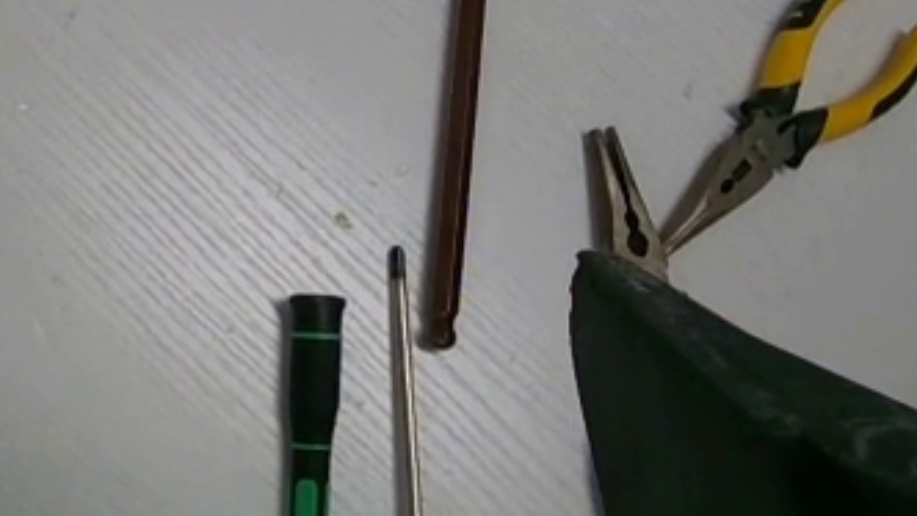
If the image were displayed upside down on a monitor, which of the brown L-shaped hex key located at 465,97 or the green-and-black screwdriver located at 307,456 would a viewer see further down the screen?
The brown L-shaped hex key

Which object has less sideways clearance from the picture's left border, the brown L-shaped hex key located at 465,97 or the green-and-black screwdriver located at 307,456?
The green-and-black screwdriver

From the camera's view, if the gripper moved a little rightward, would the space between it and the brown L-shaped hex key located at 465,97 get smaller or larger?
Smaller

